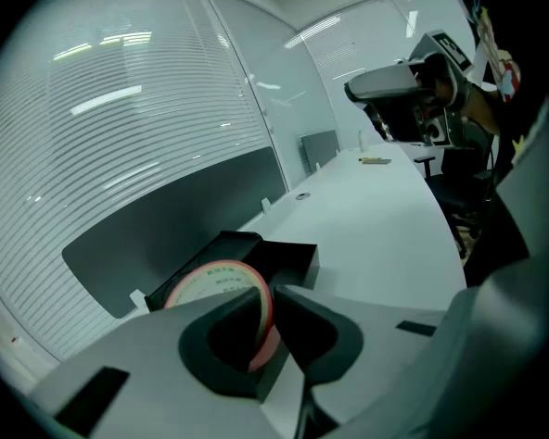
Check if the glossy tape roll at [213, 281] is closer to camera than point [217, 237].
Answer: Yep
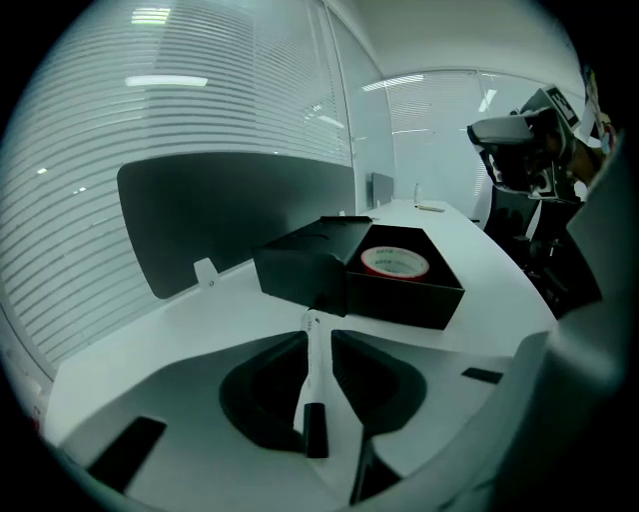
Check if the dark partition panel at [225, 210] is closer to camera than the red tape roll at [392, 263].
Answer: Nope
